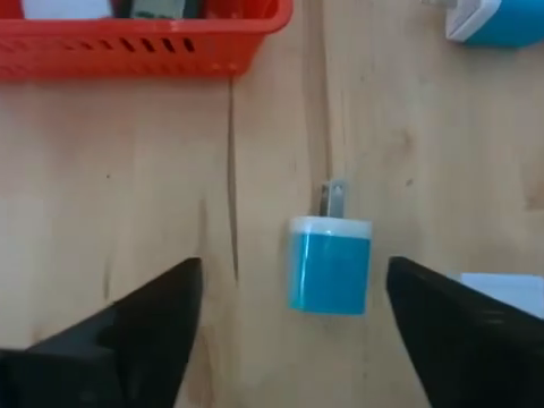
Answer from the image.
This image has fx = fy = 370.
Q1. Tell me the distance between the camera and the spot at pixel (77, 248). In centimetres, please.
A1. 15.1 cm

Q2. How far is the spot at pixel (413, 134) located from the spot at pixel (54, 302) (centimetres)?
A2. 16.9 cm

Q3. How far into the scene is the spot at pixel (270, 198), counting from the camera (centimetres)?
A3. 15.8 cm

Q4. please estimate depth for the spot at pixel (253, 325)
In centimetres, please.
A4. 15.1 cm

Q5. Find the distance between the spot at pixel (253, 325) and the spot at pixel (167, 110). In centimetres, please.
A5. 9.9 cm

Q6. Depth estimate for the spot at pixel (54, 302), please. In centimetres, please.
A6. 14.8 cm

